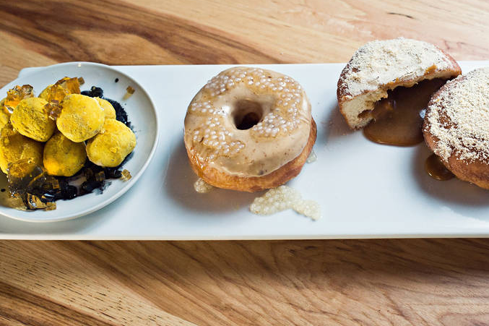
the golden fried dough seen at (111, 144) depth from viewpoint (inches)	19.0
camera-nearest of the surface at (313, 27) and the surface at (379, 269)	surface at (379, 269)
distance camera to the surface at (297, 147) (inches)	18.8
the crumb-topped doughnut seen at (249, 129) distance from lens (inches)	19.1
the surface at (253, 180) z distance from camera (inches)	18.7
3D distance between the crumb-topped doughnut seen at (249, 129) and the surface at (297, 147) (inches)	1.4
